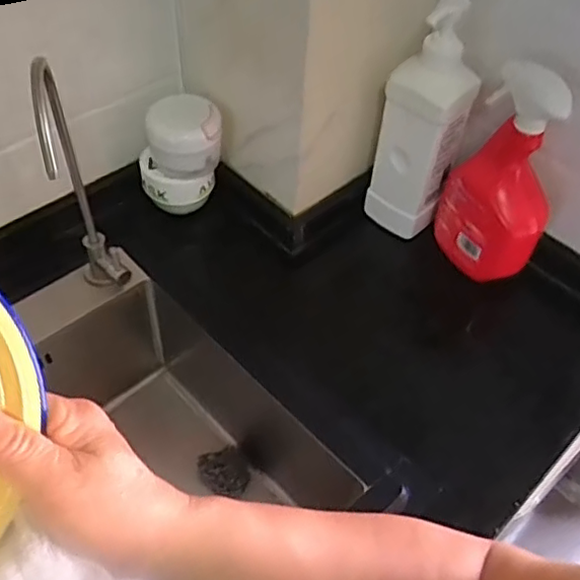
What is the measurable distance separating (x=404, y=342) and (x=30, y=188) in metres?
0.45

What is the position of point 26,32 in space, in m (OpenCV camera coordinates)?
(-0.260, -0.254, 0.632)

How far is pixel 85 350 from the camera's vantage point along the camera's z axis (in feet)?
3.00

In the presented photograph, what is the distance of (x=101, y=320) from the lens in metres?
0.90

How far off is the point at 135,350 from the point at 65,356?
10.5cm

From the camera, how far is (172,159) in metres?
0.73

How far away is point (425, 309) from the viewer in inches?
28.01

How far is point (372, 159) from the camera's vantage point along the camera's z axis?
0.75 m

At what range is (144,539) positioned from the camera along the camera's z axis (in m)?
0.29

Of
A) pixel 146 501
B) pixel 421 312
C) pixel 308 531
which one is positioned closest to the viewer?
pixel 146 501

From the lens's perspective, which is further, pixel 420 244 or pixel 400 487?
pixel 420 244

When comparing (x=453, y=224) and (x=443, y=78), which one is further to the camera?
(x=453, y=224)

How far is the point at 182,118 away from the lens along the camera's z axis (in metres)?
0.71

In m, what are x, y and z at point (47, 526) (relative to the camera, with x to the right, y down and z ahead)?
(-0.104, 0.102, 0.272)

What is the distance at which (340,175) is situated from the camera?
749mm

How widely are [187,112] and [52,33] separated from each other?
154 mm

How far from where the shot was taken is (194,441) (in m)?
0.82

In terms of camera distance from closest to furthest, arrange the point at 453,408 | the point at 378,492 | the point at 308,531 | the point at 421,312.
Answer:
the point at 308,531, the point at 378,492, the point at 453,408, the point at 421,312

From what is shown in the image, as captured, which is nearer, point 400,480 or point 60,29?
point 400,480

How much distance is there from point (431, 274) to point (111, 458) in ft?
1.71

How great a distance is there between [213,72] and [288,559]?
56.2cm

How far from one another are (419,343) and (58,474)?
489 mm

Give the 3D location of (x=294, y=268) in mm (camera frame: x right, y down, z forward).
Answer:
(6, -27, 783)
